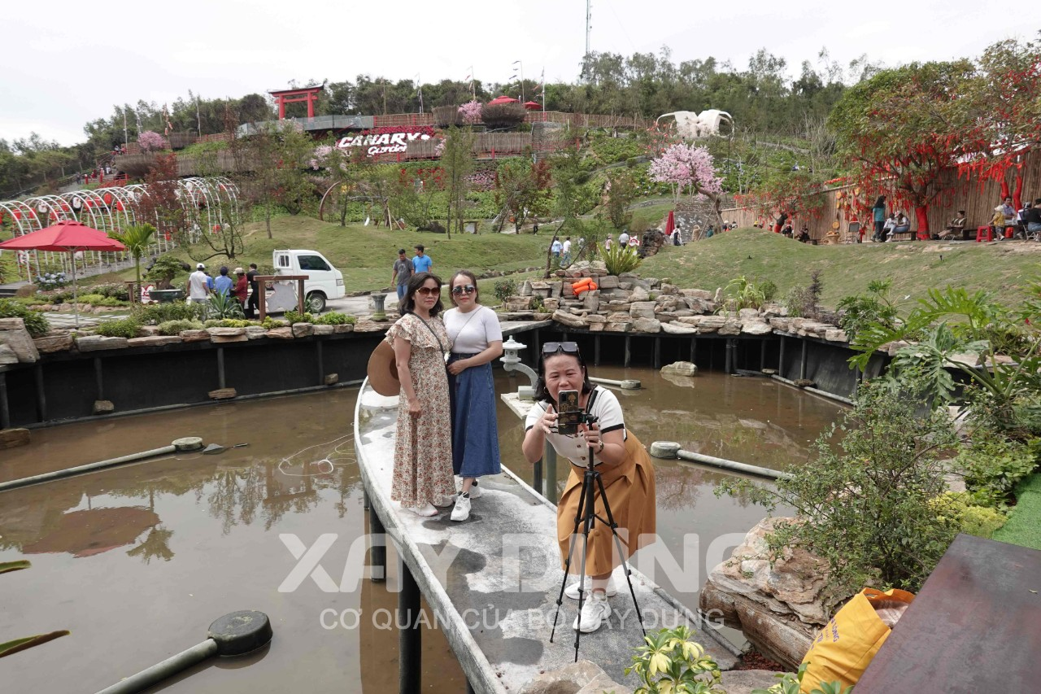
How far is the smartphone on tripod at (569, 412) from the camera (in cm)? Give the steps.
Edges: (569, 390), (569, 435)
True size ≈ 18.3 cm
Size in pixels = 435 − 390 = 45 px
Focal length ≈ 660 px
Distance from the camera = focal length × true size / size in pixels = 660 × 18.3 / 45 = 268.4 cm
